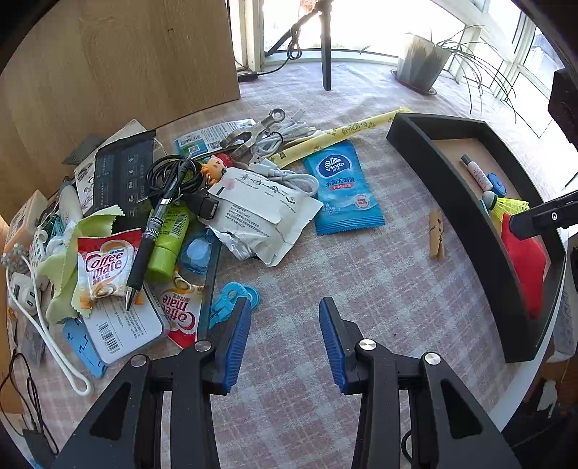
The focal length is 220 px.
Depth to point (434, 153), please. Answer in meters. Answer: Around 0.198 m.
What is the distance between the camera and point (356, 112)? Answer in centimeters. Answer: Around 29.0 cm.
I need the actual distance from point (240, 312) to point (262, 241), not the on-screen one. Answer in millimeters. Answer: Around 78 mm.
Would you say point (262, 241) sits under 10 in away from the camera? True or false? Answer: True.
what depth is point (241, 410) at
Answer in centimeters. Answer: Around 13.5 cm.
